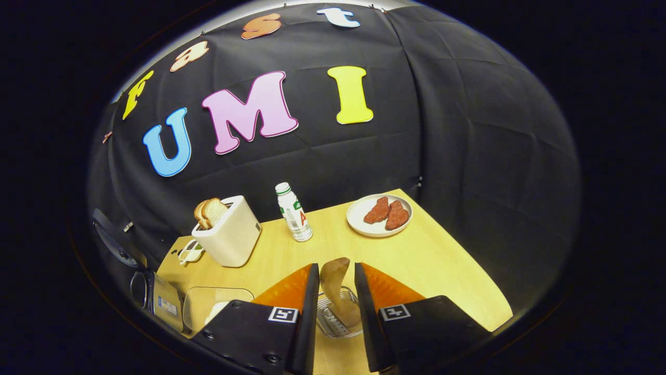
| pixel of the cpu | Cpu not visible |
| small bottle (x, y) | <293, 213> |
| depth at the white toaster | 0.363m |
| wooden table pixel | <442, 270> |
